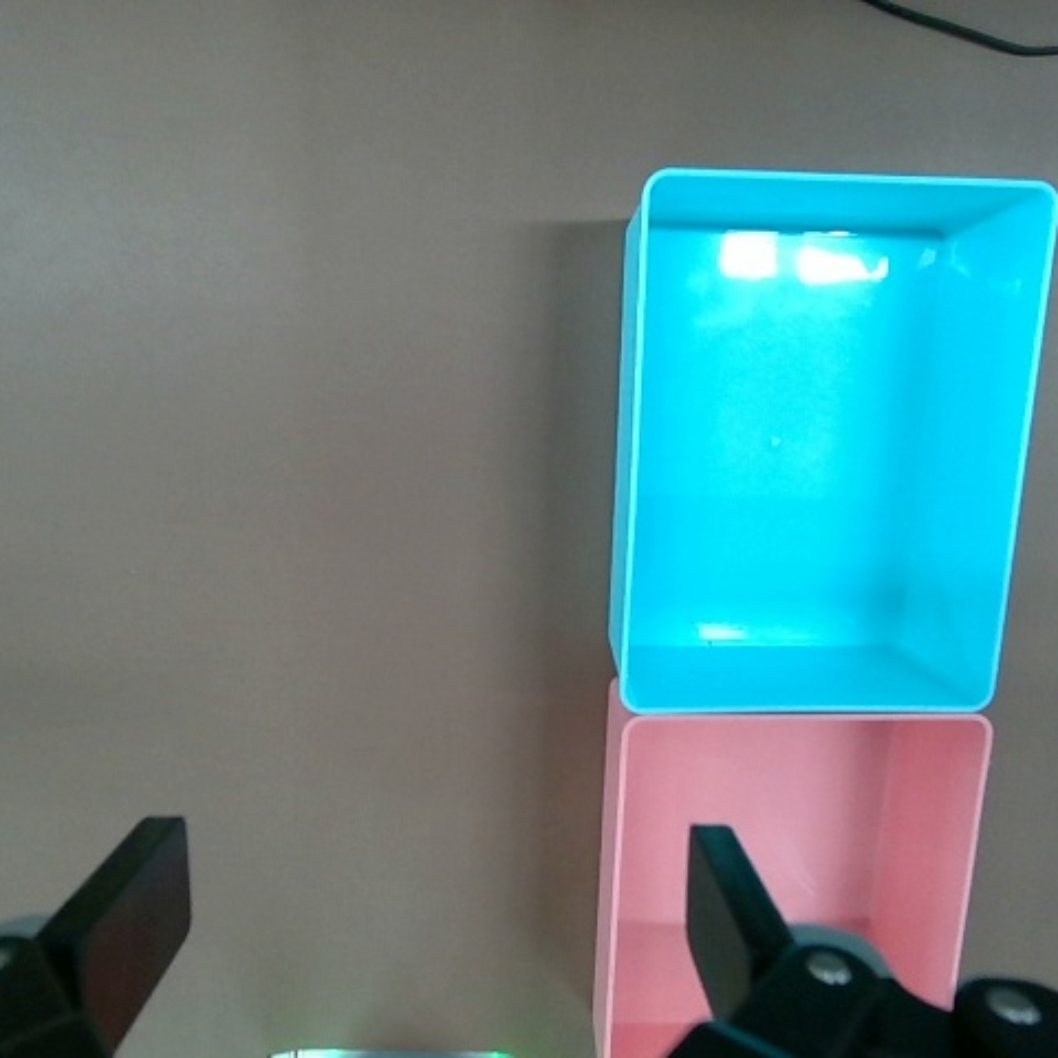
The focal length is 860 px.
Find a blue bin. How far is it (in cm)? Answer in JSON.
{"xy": [827, 380], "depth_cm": 59.8}
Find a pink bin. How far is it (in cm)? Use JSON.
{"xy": [851, 810], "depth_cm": 65.8}
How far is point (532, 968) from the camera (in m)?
0.68
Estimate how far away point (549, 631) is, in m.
0.62
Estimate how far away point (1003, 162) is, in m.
0.57
